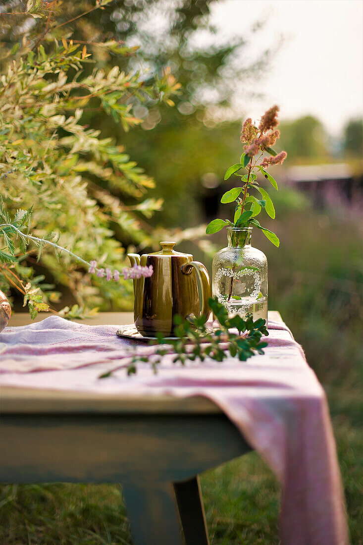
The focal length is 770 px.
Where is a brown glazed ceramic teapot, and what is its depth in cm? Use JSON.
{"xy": [169, 290], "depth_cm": 151.3}
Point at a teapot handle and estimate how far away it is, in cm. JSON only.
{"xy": [201, 284], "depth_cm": 151.7}
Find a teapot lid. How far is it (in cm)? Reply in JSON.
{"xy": [169, 250], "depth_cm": 155.7}
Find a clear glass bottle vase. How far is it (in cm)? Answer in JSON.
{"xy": [241, 275], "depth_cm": 158.2}
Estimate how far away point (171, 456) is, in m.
1.162
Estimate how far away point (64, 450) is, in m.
1.167
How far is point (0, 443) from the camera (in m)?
1.173
